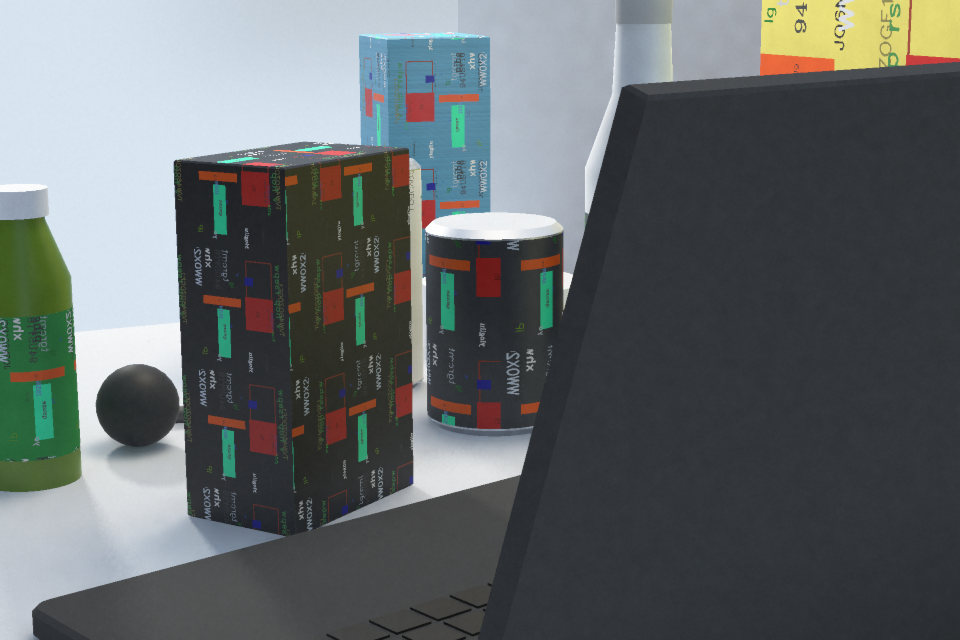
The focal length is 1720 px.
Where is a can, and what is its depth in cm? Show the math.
Position in the image: (491, 319)
Opposite edges: (494, 213), (494, 435)
Size in the image = 435 - 213 = 222 px
Real size ≈ 12.0 cm
Depth = focal length × real size / size in the image = 1720 × 12.0 / 222 = 93.0 cm
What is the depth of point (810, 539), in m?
0.509
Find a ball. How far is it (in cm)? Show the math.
Position in the image: (137, 405)
Opposite edges: (108, 376), (166, 434)
Size in the image = √((166 - 108)² + (434 - 376)²) = 82 px
Real size ≈ 4.2 cm
Depth = focal length × real size / size in the image = 1720 × 4.2 / 82 = 88.1 cm
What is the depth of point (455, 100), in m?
1.135
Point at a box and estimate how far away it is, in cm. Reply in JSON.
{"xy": [295, 332], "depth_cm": 73.3}
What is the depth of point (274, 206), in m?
0.722
